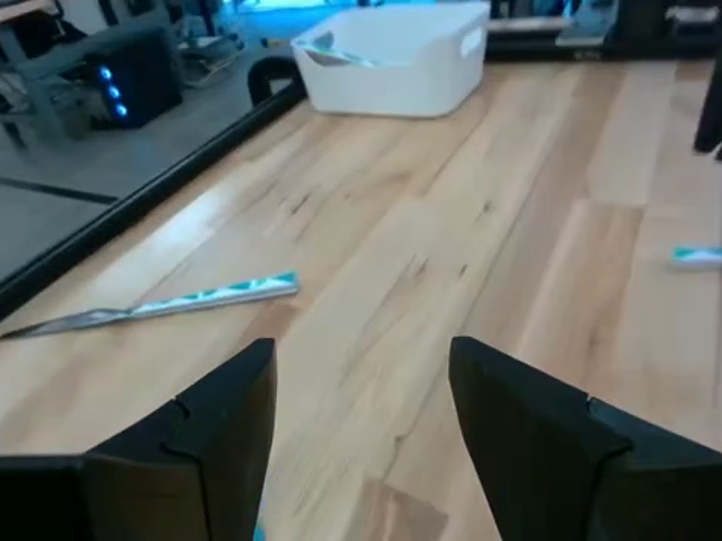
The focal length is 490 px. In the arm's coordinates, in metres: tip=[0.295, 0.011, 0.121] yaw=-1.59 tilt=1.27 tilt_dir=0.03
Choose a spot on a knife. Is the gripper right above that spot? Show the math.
Knife: pixel (158, 305)
Where the gripper would land: below the picture
Error right in the picture ~ -0.149 m
Error up in the picture ~ 0.192 m
Picture right, in the arm's axes = (cos(yaw), sin(yaw)) = (cos(-1.59), sin(-1.59)) = (-0.019, -1.000)
Picture up, in the arm's axes = (-sin(yaw), cos(yaw)) = (1.000, -0.019)
Move = error right * picture right + error up * picture up = -0.149 * (-0.019, -1.000) + 0.192 * (1.000, -0.019) = (0.195, 0.145) m
Target = tip + move = (0.295, 0.011) + (0.195, 0.145) = (0.490, 0.156) m
Distance to move = sqrt(0.195**2 + 0.145**2) = 0.243 m
Lined up (within 0.02 m)? 0.243 >= 0.02, so no
